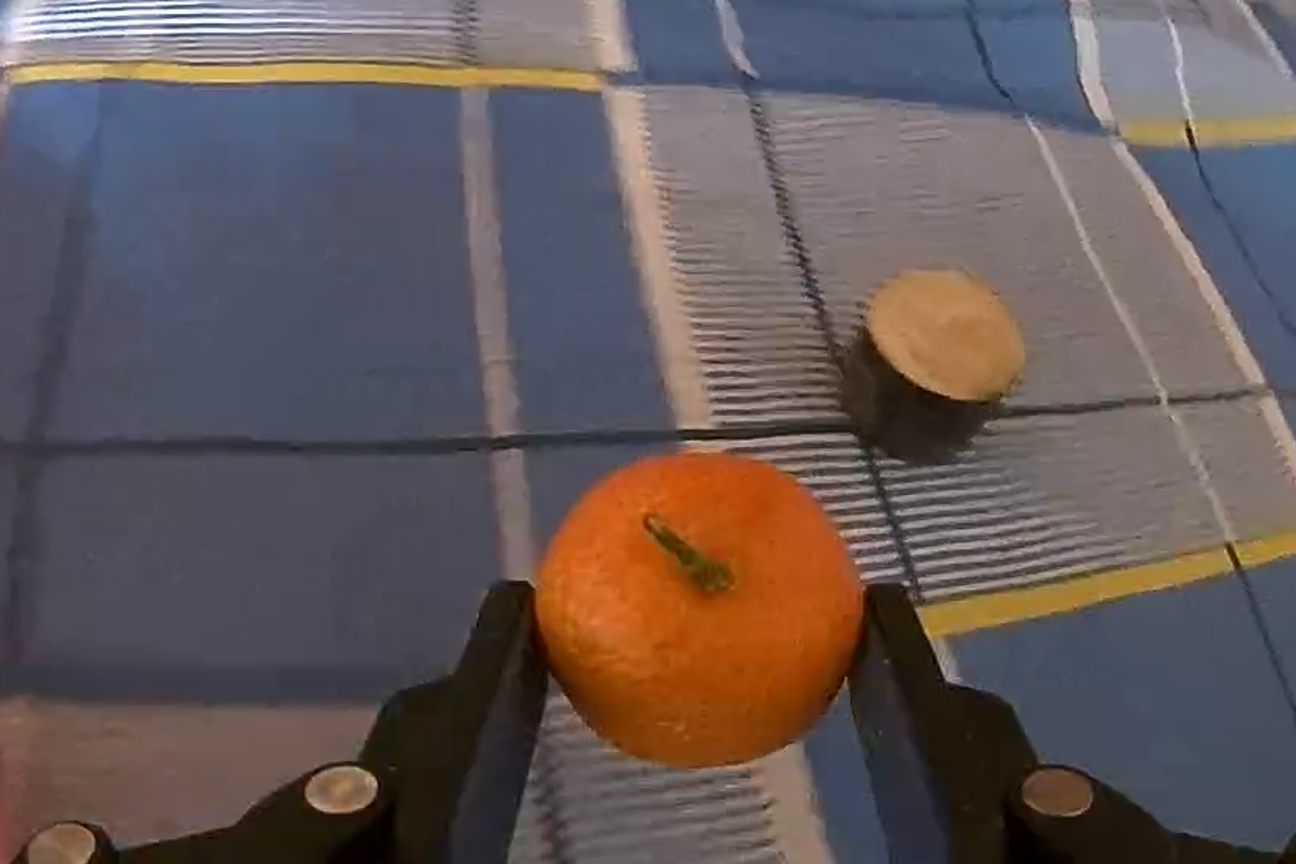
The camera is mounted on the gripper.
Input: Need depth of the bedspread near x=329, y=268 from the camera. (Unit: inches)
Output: The bedspread near x=329, y=268 sits about 7.6 inches away.
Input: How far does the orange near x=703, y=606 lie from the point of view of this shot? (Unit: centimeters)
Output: Around 9.7 centimeters.
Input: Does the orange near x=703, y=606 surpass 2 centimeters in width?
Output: Yes.
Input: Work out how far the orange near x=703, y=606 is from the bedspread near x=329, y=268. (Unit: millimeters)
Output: Close to 133 millimeters.
